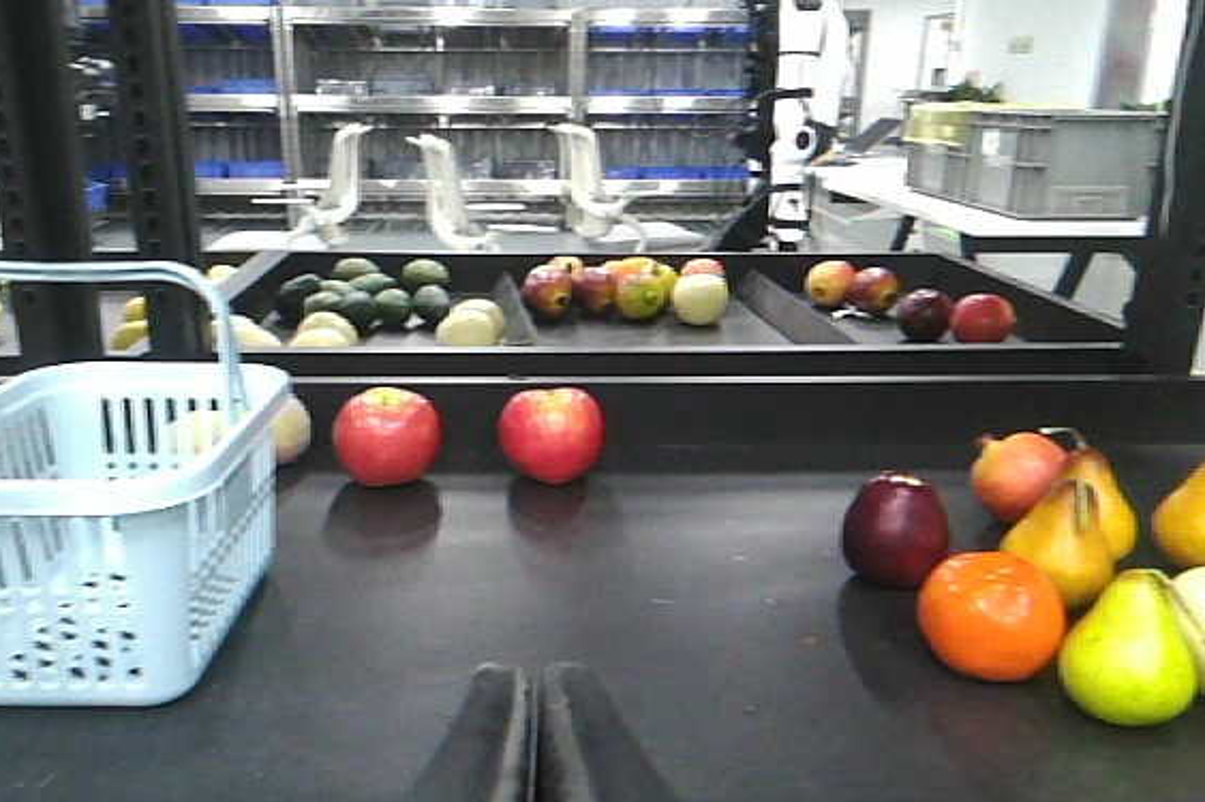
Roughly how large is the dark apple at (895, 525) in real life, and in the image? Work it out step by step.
True size ≈ 8.4 cm
Edges: (895, 471), (895, 587)
Apparent size = 587 - 471 = 116 px
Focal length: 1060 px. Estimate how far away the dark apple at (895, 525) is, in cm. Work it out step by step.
Depth = focal length * true size / apparent size = 1060 * 8.4 / 116 = 76.8 cm
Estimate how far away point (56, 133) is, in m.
1.060
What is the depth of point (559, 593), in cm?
77.7
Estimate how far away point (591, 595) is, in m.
0.773
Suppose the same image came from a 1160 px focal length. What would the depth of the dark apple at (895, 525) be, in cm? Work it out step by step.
Depth = focal length * true size / apparent size = 1160 * 8.4 / 116 = 84.0 cm
